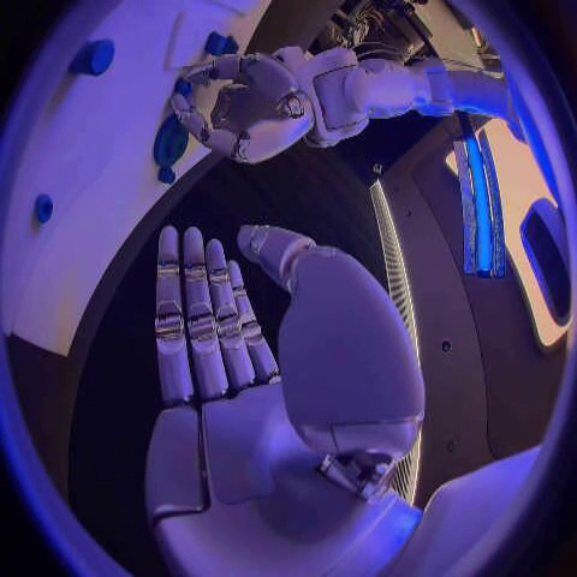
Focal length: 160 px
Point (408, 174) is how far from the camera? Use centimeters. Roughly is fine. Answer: Approx. 171 cm.
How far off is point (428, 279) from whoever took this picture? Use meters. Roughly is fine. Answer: Approx. 1.24 m.
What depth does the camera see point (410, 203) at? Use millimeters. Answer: Approx. 1629 mm.
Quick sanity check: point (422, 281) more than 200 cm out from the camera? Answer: No.
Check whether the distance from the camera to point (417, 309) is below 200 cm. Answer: Yes.
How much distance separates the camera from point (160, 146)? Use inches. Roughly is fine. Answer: Approx. 5 in.
